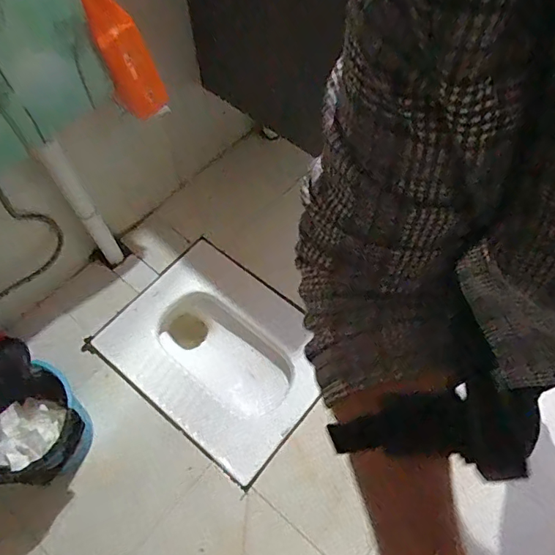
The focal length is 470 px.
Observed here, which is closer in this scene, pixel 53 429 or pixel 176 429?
pixel 53 429

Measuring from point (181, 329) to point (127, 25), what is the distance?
0.80m

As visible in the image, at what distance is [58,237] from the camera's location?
1.15 meters

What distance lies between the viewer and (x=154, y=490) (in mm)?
1103

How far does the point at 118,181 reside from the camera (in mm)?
1140

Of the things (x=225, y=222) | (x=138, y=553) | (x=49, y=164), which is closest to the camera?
(x=49, y=164)

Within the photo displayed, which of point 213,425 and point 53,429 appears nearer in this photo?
point 53,429

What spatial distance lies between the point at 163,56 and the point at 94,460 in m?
0.96

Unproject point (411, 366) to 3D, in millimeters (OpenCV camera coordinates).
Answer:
(84, 56, 294)

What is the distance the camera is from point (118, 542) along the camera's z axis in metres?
1.06

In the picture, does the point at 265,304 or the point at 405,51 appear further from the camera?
the point at 265,304

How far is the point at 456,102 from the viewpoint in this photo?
17.9 cm

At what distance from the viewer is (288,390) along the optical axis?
4.159 feet

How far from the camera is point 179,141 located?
3.986 feet

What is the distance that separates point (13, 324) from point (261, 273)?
78.8 centimetres

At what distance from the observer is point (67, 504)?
108.3cm

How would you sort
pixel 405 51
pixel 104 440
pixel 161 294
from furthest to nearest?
pixel 161 294, pixel 104 440, pixel 405 51

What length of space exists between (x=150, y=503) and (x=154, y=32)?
1037mm

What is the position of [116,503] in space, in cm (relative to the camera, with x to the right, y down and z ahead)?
(-37.0, 52.0, 107.8)

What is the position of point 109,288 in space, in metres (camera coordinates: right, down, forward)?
(-0.487, 0.033, 1.356)

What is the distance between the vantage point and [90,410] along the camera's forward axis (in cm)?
121.3

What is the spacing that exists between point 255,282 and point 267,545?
2.233ft

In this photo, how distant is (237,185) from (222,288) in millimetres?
360
